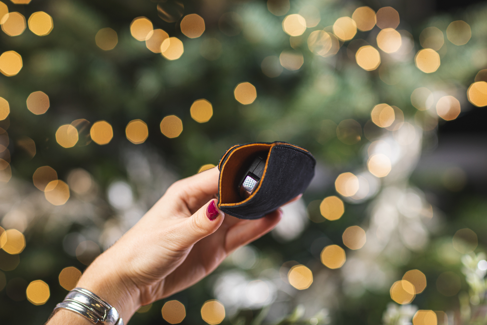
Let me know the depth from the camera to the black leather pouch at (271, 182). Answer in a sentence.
The black leather pouch at (271, 182) sits 20.7 centimeters from the camera.
